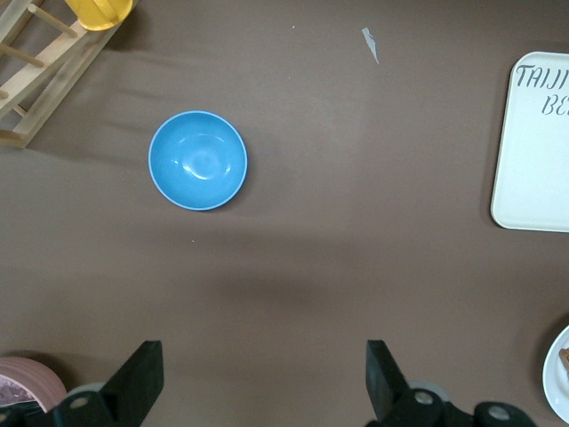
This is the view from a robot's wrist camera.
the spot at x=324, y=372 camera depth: 571mm
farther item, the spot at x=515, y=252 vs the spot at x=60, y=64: the spot at x=515, y=252
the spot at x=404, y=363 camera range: 573mm
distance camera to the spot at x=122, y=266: 537mm
